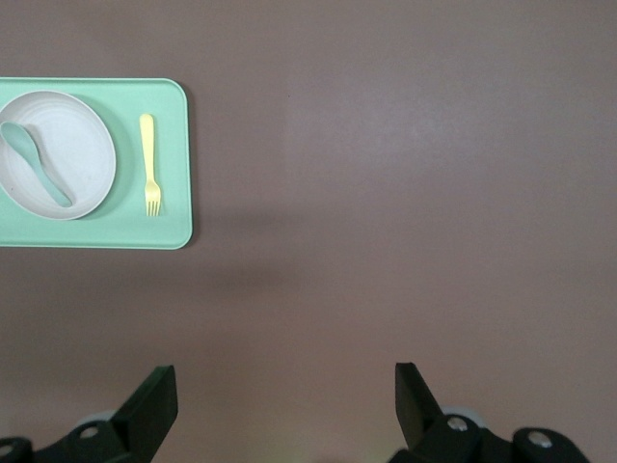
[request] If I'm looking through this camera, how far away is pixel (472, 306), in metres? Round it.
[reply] 0.62 metres
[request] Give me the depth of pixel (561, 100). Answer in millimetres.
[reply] 555 millimetres
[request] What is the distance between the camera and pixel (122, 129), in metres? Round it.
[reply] 0.58 metres
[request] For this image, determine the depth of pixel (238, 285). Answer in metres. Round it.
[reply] 0.63 metres
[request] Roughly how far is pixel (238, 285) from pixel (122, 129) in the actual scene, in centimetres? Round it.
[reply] 31 centimetres
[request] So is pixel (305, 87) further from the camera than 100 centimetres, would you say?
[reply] Nope
